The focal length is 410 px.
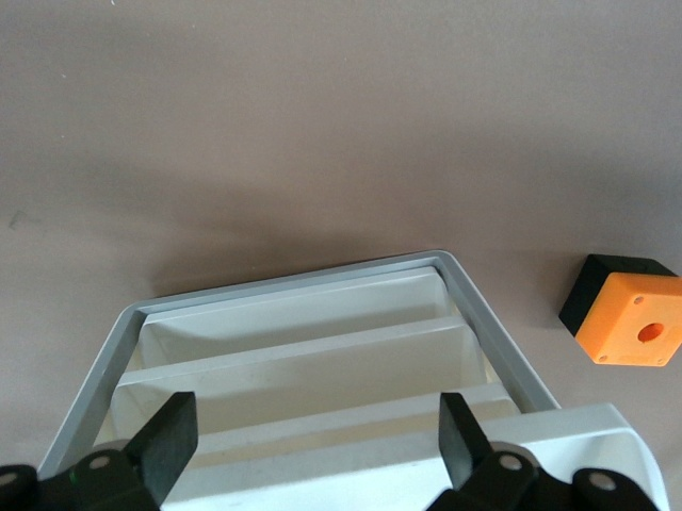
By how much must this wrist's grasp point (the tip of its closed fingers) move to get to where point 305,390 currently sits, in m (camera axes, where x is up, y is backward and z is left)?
(-0.035, -0.142, 0.019)

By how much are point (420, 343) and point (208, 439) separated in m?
0.15

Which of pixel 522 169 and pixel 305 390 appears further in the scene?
pixel 522 169

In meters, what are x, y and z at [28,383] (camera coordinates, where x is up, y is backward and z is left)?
(-0.123, -0.407, 0.315)

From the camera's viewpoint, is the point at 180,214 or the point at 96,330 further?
the point at 96,330

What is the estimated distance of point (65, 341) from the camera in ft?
1.26

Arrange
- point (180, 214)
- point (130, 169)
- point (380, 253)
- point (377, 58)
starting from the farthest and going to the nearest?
1. point (380, 253)
2. point (180, 214)
3. point (130, 169)
4. point (377, 58)

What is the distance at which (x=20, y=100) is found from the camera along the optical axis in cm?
27.7

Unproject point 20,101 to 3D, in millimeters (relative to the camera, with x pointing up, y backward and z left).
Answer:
(107, -277, 219)

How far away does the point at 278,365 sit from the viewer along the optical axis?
293 millimetres

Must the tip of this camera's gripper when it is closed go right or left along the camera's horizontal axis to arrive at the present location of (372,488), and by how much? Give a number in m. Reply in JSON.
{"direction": "right", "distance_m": 0.023}

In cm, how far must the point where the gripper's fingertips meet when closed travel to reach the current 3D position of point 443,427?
4.9

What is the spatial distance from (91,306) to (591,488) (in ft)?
1.29

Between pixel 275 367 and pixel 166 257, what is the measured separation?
13.8cm

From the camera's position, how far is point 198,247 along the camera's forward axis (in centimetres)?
34.4

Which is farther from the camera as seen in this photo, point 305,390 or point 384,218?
point 384,218

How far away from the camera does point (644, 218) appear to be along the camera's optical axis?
36.2 centimetres

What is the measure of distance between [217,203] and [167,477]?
0.765 feet

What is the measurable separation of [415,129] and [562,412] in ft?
0.69

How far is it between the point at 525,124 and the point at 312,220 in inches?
7.10

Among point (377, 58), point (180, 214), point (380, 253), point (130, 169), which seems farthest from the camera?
point (380, 253)

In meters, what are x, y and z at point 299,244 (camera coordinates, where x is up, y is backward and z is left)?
(0.013, -0.350, 0.038)

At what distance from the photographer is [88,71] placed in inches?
10.65

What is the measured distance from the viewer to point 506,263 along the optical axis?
0.38 meters

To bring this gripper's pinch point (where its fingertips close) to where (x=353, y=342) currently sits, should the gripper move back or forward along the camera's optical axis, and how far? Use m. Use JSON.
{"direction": "forward", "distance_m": 0.127}

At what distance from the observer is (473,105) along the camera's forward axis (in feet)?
0.99

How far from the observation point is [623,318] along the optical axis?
33.8cm
